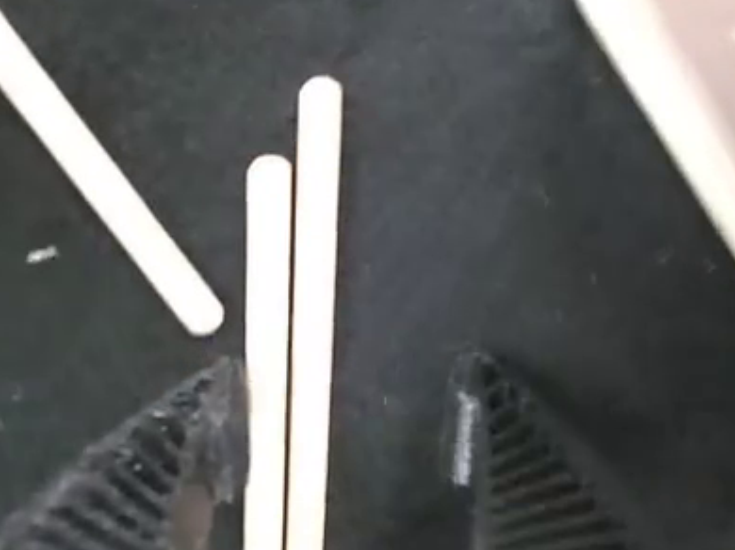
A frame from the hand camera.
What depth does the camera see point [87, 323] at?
Looking through the camera, point [87, 323] is about 123 millimeters away.
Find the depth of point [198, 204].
Along the camera's viewing axis, point [198, 204] is 121 millimeters out.
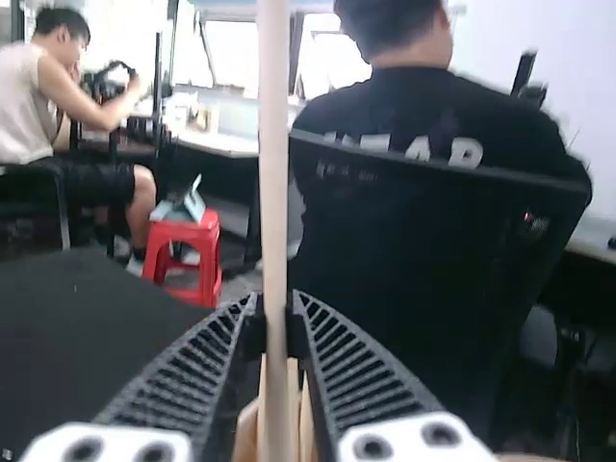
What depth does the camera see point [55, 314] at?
Looking through the camera, point [55, 314] is about 435 millimeters away.
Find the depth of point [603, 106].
Along the camera's viewing axis, point [603, 106] is 1533 millimeters out.
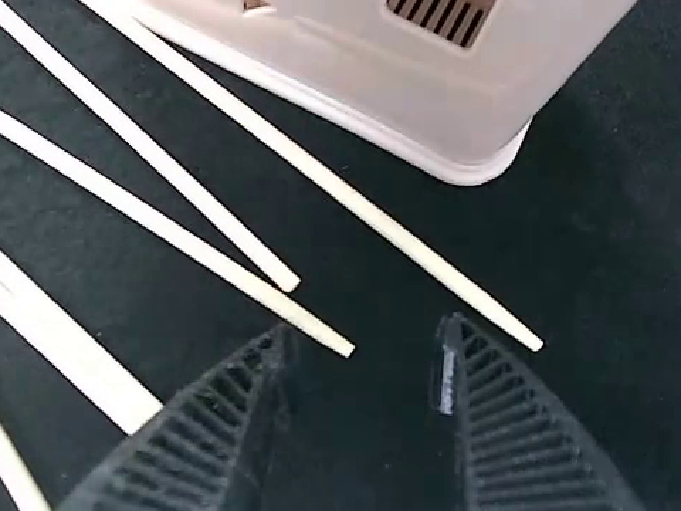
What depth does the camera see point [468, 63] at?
Looking through the camera, point [468, 63] is about 146 millimeters away.
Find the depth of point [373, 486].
Along the camera's viewing axis, point [373, 486] is 171 millimeters out.
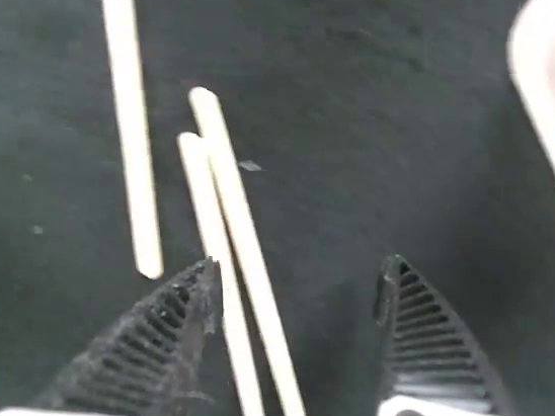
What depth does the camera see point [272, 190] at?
Looking through the camera, point [272, 190] is about 136 millimeters away.
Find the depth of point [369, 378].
Along the camera's viewing axis, point [369, 378] is 149 millimeters out.
